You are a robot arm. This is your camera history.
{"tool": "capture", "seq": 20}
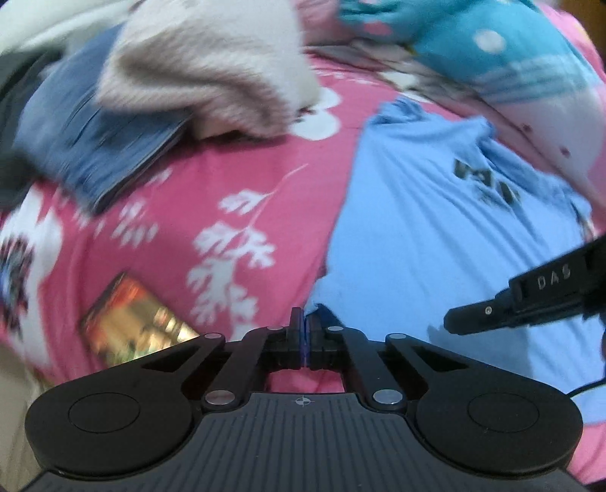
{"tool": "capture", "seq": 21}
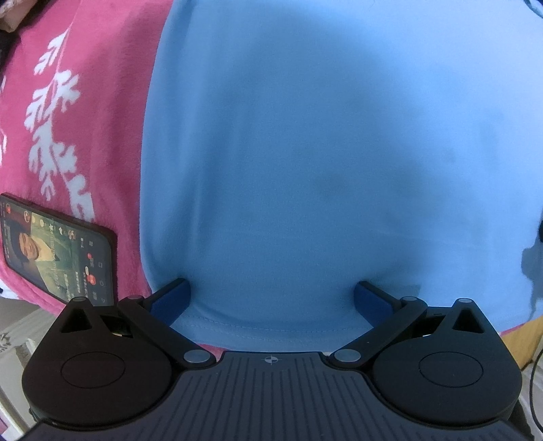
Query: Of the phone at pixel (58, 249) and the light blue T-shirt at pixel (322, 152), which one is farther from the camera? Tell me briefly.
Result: It would be the phone.
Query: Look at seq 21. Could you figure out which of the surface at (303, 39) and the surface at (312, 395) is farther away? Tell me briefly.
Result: Farther: the surface at (303, 39)
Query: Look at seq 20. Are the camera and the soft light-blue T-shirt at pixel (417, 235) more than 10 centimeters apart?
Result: Yes
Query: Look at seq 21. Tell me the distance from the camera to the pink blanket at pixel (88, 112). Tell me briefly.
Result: Roughly 11.2 centimeters from the viewpoint.
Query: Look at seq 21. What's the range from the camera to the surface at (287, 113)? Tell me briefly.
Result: I'd estimate 10.5 centimeters.
